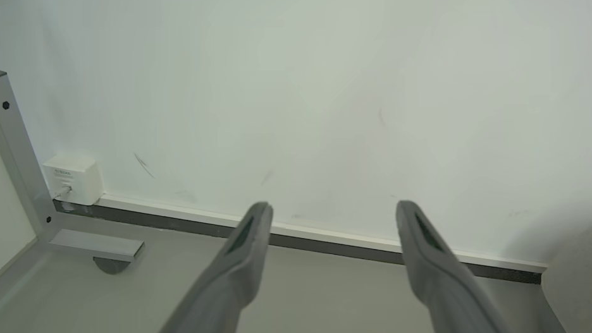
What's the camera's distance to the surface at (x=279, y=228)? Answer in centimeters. 73.9 cm.
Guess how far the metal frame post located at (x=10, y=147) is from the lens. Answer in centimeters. 52.1 cm.
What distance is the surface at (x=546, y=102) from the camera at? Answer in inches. 20.9 in.
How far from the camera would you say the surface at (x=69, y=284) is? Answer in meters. 0.636 m.
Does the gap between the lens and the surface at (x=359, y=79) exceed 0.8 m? No.
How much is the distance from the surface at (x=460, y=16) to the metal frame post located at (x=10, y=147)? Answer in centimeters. 75.4 cm.
